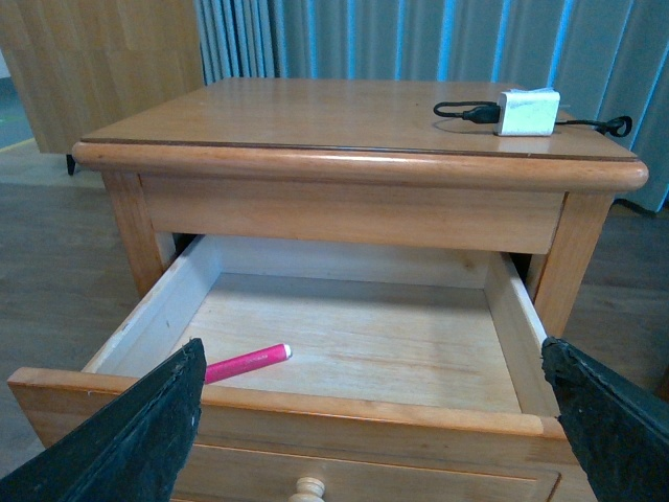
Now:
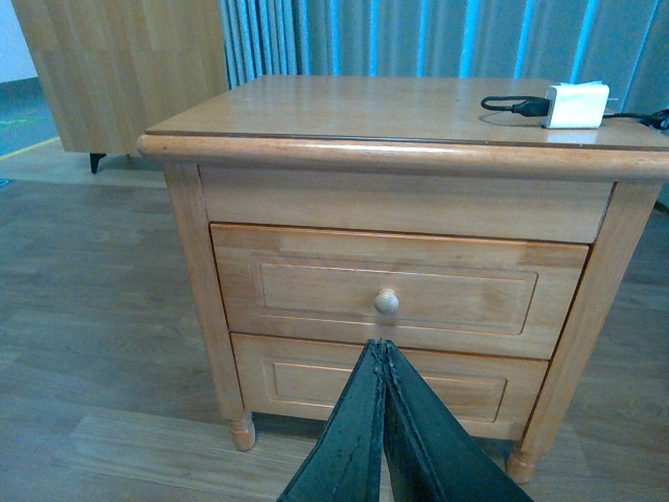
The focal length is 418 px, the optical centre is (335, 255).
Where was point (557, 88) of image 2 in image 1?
[507, 94]
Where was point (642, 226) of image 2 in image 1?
[595, 237]
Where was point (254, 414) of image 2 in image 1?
hidden
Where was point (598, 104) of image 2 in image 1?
[549, 110]
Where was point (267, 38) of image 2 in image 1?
[242, 38]
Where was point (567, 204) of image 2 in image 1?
[518, 214]
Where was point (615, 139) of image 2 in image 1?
[566, 148]
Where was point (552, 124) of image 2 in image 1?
[503, 132]
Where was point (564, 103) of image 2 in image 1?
[515, 109]
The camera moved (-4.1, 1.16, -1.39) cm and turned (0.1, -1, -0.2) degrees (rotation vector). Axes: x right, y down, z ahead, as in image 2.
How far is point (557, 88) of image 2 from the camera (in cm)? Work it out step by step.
Match in image 1: (507, 94)
Lens distortion: small
Corrected for the turn = (507, 94) rotated by (-0.1, 1, 0.2) degrees = (516, 94)
Parallax in x = 516 - 557 = -41 px
Pixels from centre = 516 - 335 = 181 px
Depth = (focal length * move right - pixels from centre * move ahead) / parallax = (418 * (-4.1) - 181 * (-1.39)) / (-41) = (-1713.8 - (-251.59)) / (-41) = -1462.21 / (-41) = 35.7 cm
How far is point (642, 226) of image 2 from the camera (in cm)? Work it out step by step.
Match in image 1: (595, 237)
Lens distortion: small
Corrected for the turn = (595, 237) rotated by (-0.1, 1, 0.2) degrees = (605, 238)
Parallax in x = 605 - 642 = -37 px
Pixels from centre = 605 - 335 = 270 px
Depth = (focal length * move right - pixels from centre * move ahead) / parallax = (418 * (-4.1) - 270 * (-1.39)) / (-37) = (-1713.8 - (-375.3)) / (-37) = -1338.5 / (-37) = 36.2 cm
